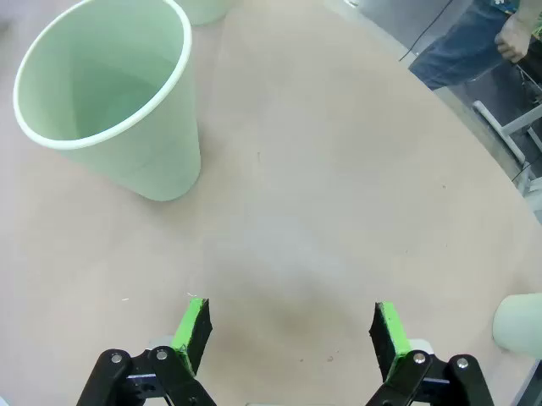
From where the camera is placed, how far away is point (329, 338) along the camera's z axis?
25.0cm

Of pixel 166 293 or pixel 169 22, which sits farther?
pixel 166 293

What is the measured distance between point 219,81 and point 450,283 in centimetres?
31.2

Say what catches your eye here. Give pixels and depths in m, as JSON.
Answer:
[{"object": "upright mint cup", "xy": [109, 94], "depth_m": 0.171}]

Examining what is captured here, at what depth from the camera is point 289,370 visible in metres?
0.242

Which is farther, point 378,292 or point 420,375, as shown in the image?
point 378,292

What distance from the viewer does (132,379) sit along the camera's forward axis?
82 mm

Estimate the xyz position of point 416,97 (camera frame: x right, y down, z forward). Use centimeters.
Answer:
(16.5, -13.3, 30.2)

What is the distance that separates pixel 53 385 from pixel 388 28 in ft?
6.470

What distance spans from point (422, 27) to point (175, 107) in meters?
2.043

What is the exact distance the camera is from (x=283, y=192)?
26.6 centimetres

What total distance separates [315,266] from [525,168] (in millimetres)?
1962

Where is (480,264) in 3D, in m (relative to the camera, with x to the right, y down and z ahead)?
(0.233, 0.056, 0.280)

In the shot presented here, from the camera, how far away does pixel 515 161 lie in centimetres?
141.1

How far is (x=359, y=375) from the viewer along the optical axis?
0.247m

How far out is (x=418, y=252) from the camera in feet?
0.894

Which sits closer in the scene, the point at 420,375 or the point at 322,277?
the point at 420,375

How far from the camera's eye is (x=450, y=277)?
273mm
